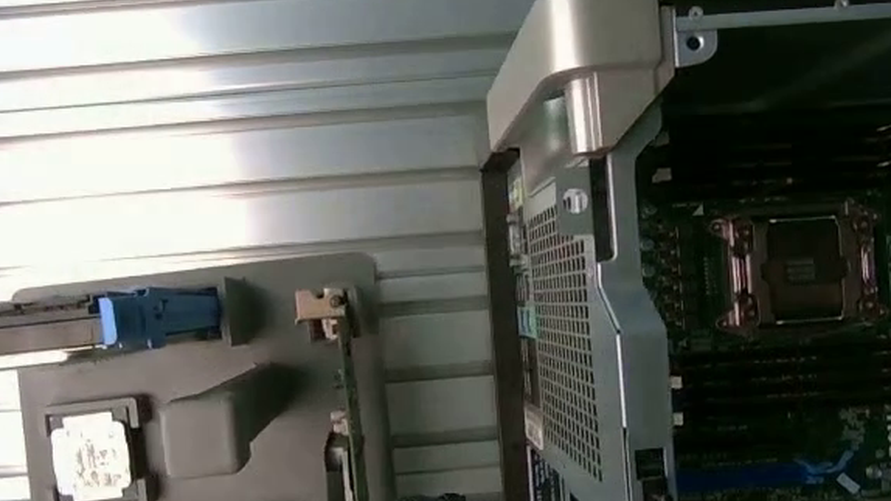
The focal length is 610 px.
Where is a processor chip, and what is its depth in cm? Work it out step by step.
Pixel: (92, 459)
Edge pixels: (52, 462), (130, 453)
Span in the image = √((130 - 52)² + (462 - 453)²) = 79 px
Real span ≈ 4.5 cm
Distance = focal length · real span / span in the image = 610 · 4.5 / 79 = 34.7 cm
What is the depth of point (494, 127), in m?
0.303
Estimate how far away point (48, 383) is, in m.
0.361
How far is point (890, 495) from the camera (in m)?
0.353
